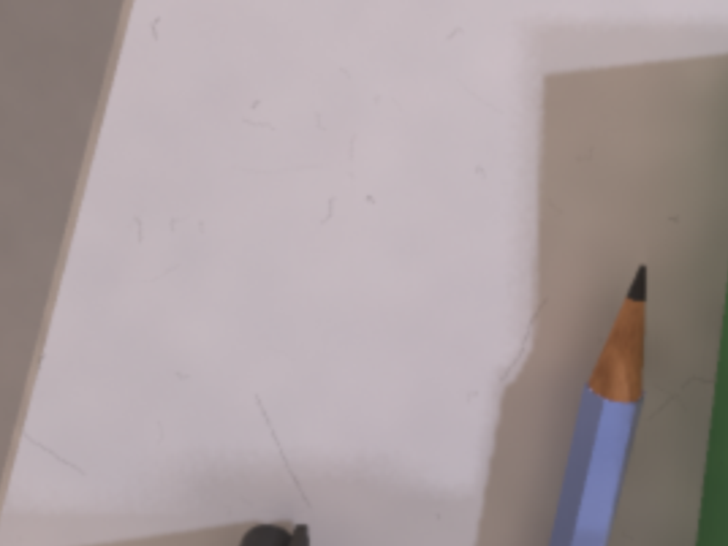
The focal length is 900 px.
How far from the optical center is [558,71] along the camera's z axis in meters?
0.137

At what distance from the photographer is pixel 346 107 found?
0.142 metres

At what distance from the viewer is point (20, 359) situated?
1016mm

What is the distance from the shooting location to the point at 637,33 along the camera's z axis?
5.29 inches

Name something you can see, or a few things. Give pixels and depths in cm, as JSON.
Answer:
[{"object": "pencil", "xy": [579, 536], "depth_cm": 15.7}]
